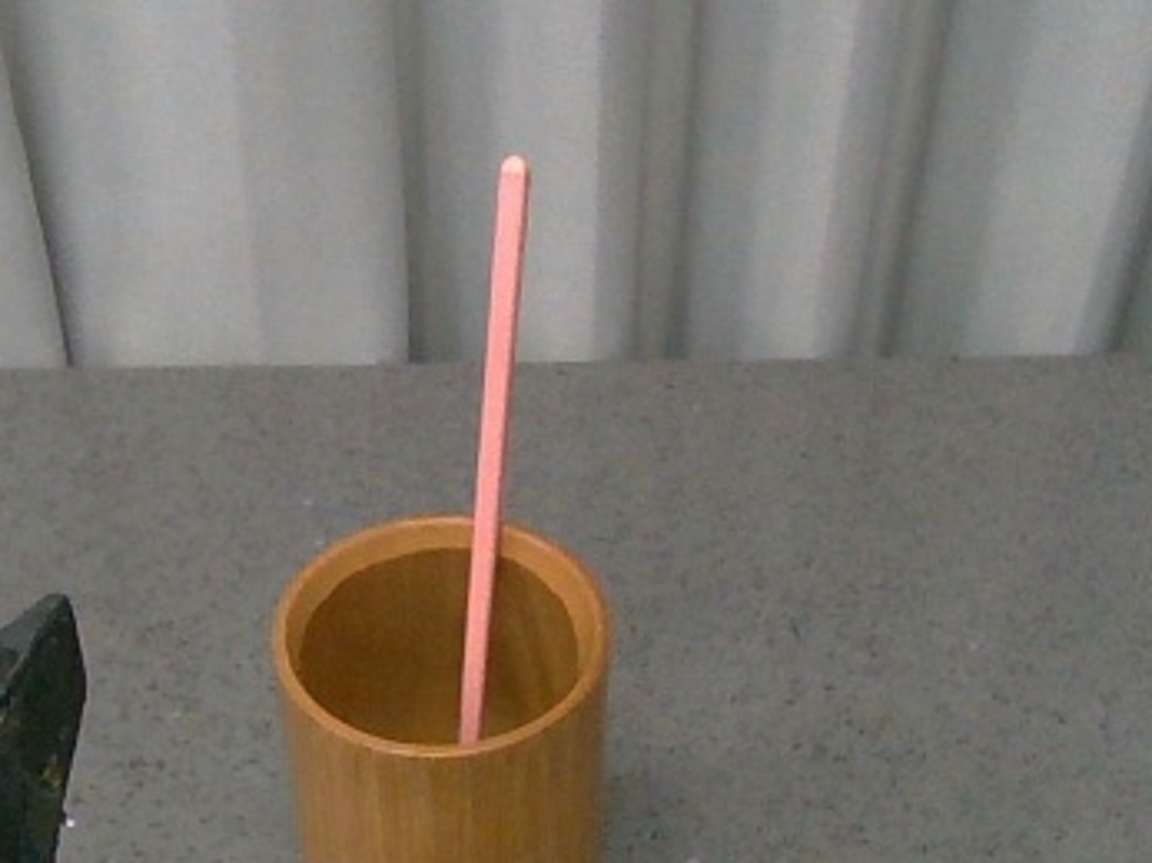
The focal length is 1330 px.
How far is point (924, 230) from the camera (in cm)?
70.2
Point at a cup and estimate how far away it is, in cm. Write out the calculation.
Pixel: (446, 851)
Edges: (297, 799), (602, 799)
Size in the image = 602 - 297 = 305 px
True size ~ 7.3 cm
Distance from the camera = focal length * true size / size in the image = 1330 * 7.3 / 305 = 31.8 cm
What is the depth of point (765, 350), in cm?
68.5
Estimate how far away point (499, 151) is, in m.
0.627
